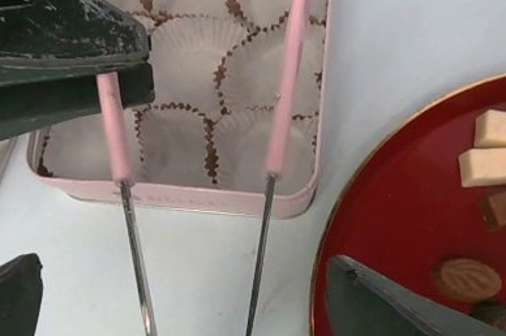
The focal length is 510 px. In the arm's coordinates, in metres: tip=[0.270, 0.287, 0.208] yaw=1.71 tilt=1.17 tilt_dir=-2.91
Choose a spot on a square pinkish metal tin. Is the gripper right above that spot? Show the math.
Square pinkish metal tin: pixel (180, 198)
Going straight down, the gripper lands at: (249, 309)
Gap right in the image ~ -0.035 m
Gap up in the image ~ 0.066 m
Image right, in the arm's axes = (cos(yaw), sin(yaw)) = (cos(1.71), sin(1.71)) = (-0.139, 0.990)
Image up, in the arm's axes = (-sin(yaw), cos(yaw)) = (-0.990, -0.139)
Move = gap right * image right + gap up * image up = -0.035 * (-0.139, 0.990) + 0.066 * (-0.990, -0.139) = (-0.060, -0.044) m
New position = tip + move = (0.270, 0.287) + (-0.060, -0.044) = (0.210, 0.243) m
Length of the move = sqrt((-0.060)**2 + (-0.044)**2) = 0.074 m
Lined up (within 0.02 m)? 0.074 >= 0.02, so no
